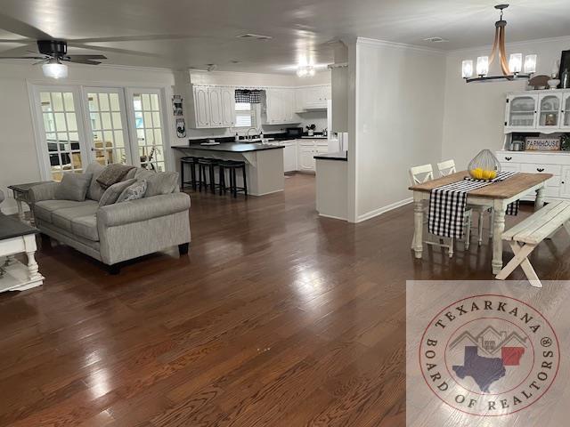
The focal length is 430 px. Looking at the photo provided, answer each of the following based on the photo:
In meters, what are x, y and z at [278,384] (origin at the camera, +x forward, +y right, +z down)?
(2.35, -0.04, 0.93)

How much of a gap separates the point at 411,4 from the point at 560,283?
8.40 ft

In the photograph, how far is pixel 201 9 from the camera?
11.6ft

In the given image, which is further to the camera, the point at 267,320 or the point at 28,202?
the point at 28,202

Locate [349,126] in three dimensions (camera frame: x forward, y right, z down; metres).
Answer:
(5.29, 0.79, -1.06)

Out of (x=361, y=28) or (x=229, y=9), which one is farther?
(x=361, y=28)

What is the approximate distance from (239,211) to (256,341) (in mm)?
3804

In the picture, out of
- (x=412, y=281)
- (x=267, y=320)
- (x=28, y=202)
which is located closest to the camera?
(x=267, y=320)

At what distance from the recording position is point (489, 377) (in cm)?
233

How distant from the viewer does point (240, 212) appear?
640 centimetres

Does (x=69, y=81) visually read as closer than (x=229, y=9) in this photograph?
No

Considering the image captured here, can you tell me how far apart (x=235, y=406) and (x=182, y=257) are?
248cm

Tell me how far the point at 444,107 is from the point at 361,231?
317 centimetres

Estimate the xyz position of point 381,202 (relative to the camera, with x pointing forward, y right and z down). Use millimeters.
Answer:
(5992, 1334, -154)

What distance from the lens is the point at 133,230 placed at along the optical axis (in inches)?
159

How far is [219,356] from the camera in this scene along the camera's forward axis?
8.65ft

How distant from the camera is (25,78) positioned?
6316 millimetres

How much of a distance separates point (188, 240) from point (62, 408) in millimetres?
2410

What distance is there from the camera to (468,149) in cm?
693

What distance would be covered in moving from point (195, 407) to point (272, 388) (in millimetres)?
407

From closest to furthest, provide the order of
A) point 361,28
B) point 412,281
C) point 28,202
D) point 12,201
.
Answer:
1. point 412,281
2. point 361,28
3. point 28,202
4. point 12,201

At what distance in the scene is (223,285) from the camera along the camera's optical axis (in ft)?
12.2

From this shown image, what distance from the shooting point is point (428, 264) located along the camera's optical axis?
4.03 metres
